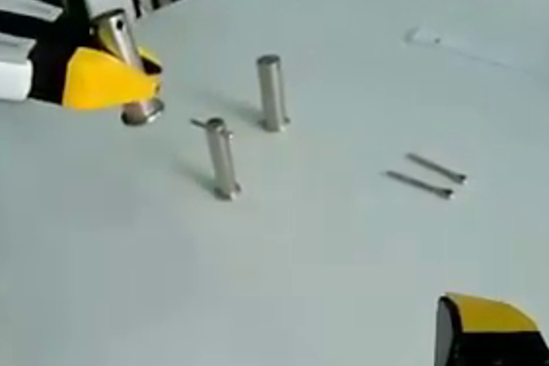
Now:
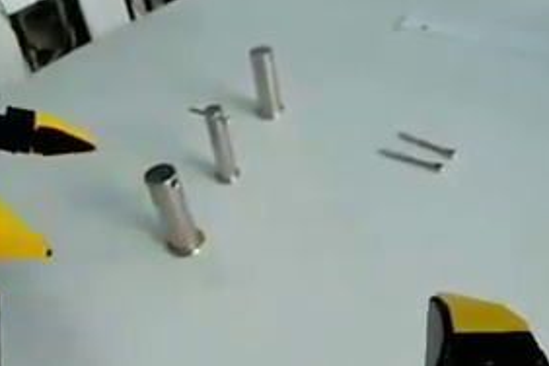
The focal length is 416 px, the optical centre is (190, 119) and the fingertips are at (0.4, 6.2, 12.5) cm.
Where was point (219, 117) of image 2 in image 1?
[221, 131]
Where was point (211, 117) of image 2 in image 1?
[212, 131]
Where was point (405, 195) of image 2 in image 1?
[413, 219]
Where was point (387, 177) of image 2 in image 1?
[394, 199]
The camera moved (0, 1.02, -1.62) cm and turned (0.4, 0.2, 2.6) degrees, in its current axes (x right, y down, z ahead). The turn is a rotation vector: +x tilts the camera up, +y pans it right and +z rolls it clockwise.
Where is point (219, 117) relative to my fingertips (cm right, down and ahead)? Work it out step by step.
In image 1: (221, 131)
Lens distortion: small
Corrected for the turn = (221, 131) rotated by (-0.4, -0.2, -2.6) degrees = (220, 133)
Disparity in y = 133 - 117 = 16 px
Pixels from centre = 133 - 119 = 14 px
Depth = (focal length * move down - pixels from centre * move ahead) / disparity = (416 * 1.02 - 14 * (-1.62)) / 16 = (424.32 - (-22.68)) / 16 = 447 / 16 = 27.9 cm
Right of the camera = (x - centre x) * depth / focal length = (219 - 190) * 27.9 / 416 = 1.9 cm
Down from the camera = (y - centre y) * depth / focal length = (117 - 119) * 27.9 / 416 = -0.1 cm
Offset = (right, down, depth) - fingertips = (1.9, -0.1, 27.9) - (0.4, 6.2, 12.5) = (1.5, -6.3, 15.4) cm
Would the fingertips close on that exact spot? no
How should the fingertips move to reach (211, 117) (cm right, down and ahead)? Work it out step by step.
In image 1: (212, 131)
Lens distortion: small
Corrected for the turn = (212, 131) rotated by (-0.4, -0.2, -2.6) degrees = (211, 133)
Disparity in y = 133 - 117 = 16 px
Pixels from centre = 133 - 119 = 14 px
Depth = (focal length * move down - pixels from centre * move ahead) / disparity = (416 * 1.02 - 14 * (-1.62)) / 16 = (424.32 - (-22.68)) / 16 = 447 / 16 = 27.9 cm
Right of the camera = (x - centre x) * depth / focal length = (211 - 190) * 27.9 / 416 = 1.4 cm
Down from the camera = (y - centre y) * depth / focal length = (117 - 119) * 27.9 / 416 = -0.1 cm
Offset = (right, down, depth) - fingertips = (1.4, -0.1, 27.9) - (0.4, 6.2, 12.5) = (1.0, -6.3, 15.4) cm
Would the fingertips close on that exact spot? no
